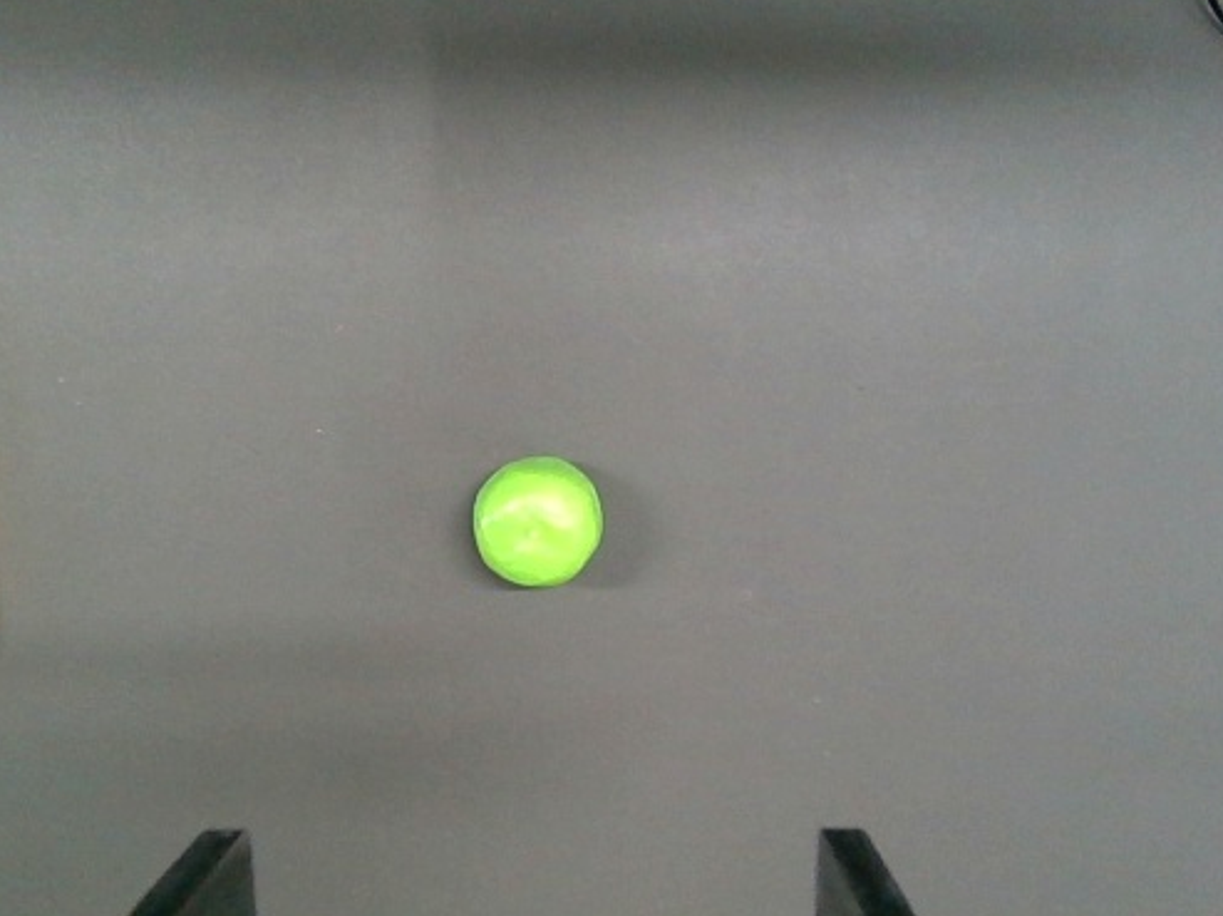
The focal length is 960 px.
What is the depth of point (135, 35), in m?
0.565
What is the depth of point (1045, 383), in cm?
59.8
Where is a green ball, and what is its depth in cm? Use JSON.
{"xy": [537, 510], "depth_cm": 54.3}
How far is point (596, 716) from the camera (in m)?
0.638
